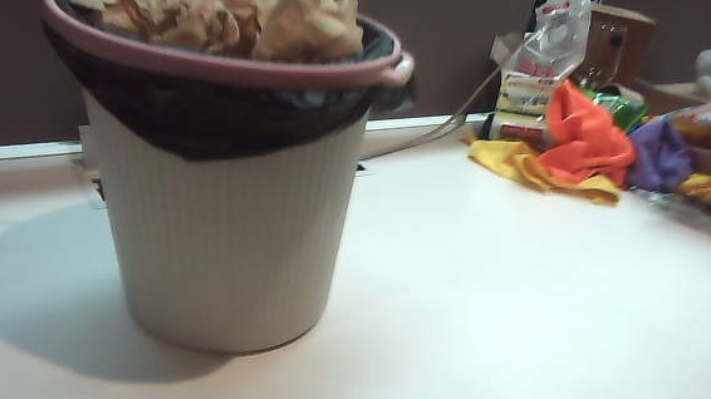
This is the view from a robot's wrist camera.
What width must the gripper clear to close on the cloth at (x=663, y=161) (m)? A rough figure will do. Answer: 0.10 metres.
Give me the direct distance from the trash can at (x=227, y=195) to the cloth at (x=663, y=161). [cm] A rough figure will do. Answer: 83 centimetres.
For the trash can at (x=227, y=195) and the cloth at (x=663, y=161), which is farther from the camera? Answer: The cloth.
